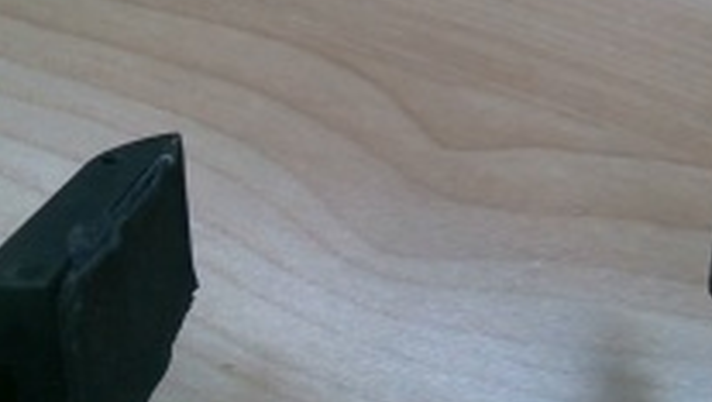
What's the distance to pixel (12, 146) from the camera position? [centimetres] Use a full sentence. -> The estimated depth of pixel (12, 146) from the camera is 15 cm.
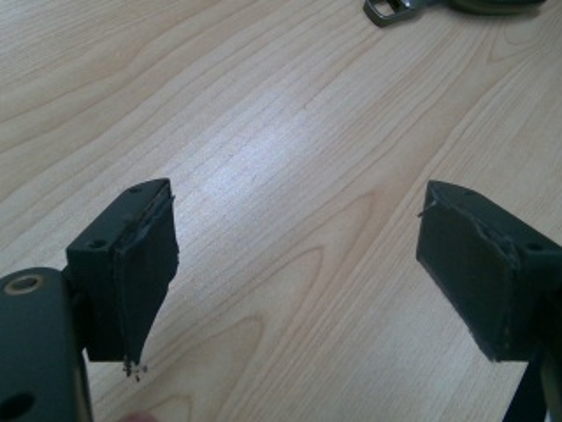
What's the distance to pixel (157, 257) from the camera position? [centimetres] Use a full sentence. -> The estimated depth of pixel (157, 257) from the camera is 9 cm.
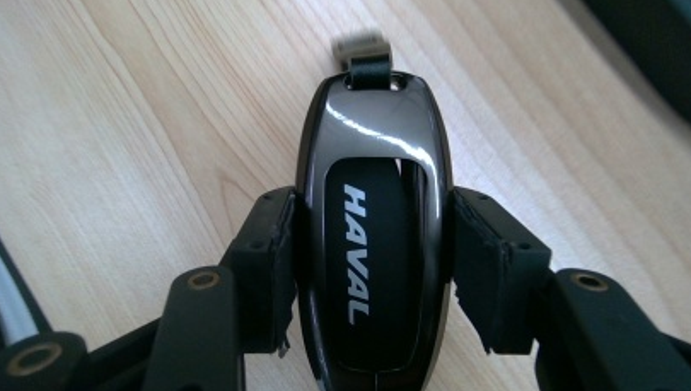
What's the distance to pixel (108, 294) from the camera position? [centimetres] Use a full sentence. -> The estimated depth of pixel (108, 294) from the camera is 16 cm.
